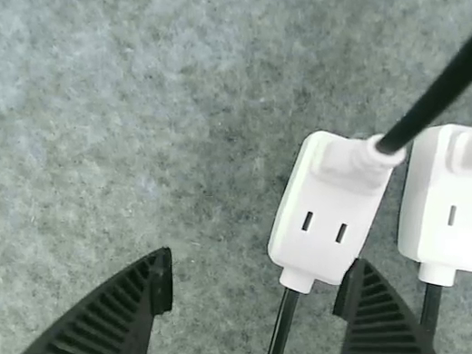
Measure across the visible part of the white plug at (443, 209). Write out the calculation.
Real size: about 5.7 cm
Endpoints: (443, 125), (443, 285)
Size in the image = 285 - 125 = 160 px
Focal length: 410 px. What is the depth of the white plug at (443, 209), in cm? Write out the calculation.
Distance from the camera = focal length * real size / size in the image = 410 * 5.7 / 160 = 14.6 cm
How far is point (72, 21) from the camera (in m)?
0.158
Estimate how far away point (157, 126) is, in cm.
15.9
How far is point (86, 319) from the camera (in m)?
0.096
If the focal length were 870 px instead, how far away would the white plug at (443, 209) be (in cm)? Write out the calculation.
Distance from the camera = focal length * real size / size in the image = 870 * 5.7 / 160 = 31.0 cm
